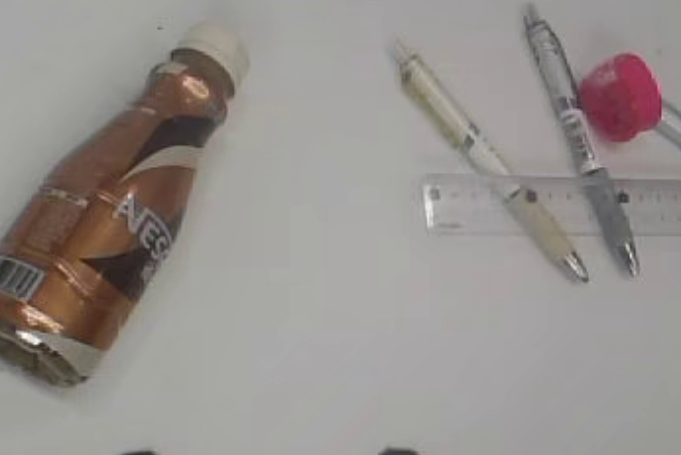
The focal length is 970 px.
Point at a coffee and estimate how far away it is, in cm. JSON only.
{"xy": [107, 205], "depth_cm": 36.7}
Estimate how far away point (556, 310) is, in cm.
46.3
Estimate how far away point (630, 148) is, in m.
0.499
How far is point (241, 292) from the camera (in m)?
0.427
